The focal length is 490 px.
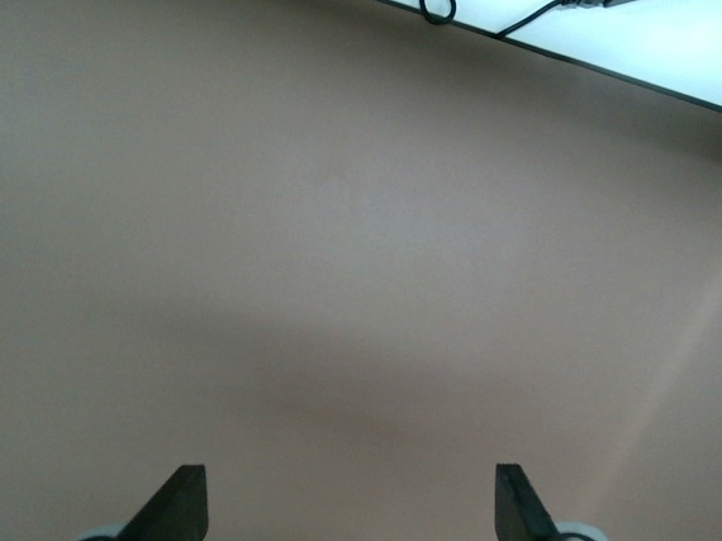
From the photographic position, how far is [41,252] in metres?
0.552

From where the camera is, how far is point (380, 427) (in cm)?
54.9

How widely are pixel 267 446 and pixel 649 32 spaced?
634mm

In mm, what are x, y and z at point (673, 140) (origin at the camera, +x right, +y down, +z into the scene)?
(356, -149, 545)

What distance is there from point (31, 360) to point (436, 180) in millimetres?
492

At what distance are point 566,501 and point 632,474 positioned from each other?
3.28 inches

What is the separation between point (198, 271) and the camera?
0.551m

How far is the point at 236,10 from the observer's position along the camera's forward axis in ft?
1.799

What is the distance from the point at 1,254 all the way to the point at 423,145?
47.9 cm

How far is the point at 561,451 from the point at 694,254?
27.4 cm

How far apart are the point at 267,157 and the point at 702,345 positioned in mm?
540

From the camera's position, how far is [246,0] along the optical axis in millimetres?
548

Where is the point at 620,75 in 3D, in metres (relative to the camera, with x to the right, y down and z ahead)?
(0.294, -0.221, 0.548)

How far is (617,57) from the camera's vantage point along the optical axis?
54.5 cm

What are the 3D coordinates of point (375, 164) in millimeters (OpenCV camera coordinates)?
(17, -117, 548)

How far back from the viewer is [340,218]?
0.549 meters

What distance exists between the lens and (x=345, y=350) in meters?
0.549

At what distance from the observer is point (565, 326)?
54.6cm
